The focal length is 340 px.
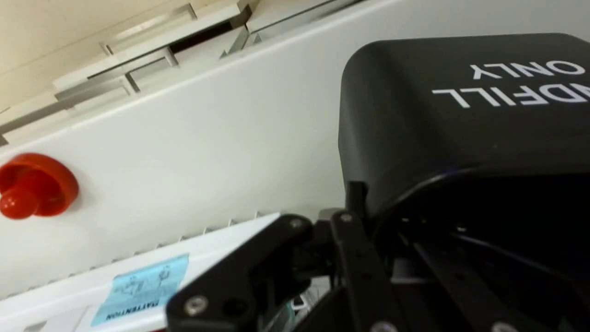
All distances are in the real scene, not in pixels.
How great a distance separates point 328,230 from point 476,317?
0.060 metres

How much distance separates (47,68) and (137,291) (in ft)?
3.661

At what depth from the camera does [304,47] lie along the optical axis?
307 millimetres

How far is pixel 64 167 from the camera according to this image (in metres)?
0.371

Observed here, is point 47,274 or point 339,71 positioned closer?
point 339,71

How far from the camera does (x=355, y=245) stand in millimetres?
105

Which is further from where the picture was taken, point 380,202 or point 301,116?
point 301,116

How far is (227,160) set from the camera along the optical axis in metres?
0.373

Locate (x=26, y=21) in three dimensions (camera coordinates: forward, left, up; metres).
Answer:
(1.043, 0.835, 0.447)

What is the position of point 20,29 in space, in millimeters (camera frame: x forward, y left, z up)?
(1056, 863, 428)

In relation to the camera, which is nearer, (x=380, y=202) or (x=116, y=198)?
(x=380, y=202)

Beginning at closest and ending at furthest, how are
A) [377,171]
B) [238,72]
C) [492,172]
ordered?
[492,172]
[377,171]
[238,72]

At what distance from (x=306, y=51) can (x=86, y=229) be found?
35.0 centimetres

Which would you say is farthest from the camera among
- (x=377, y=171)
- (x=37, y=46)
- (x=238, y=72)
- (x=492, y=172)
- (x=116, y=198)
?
(x=37, y=46)

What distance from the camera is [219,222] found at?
1.387 ft

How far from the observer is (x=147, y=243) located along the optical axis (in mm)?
441

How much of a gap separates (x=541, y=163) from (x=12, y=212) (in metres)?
0.421

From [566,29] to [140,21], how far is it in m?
1.086

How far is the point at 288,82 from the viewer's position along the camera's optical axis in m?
0.324

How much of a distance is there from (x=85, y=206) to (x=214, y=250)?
0.176 meters

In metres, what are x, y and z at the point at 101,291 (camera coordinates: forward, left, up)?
(0.375, 0.218, -0.138)

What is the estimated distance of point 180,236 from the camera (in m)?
0.436

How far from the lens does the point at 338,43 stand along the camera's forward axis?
1.000 ft
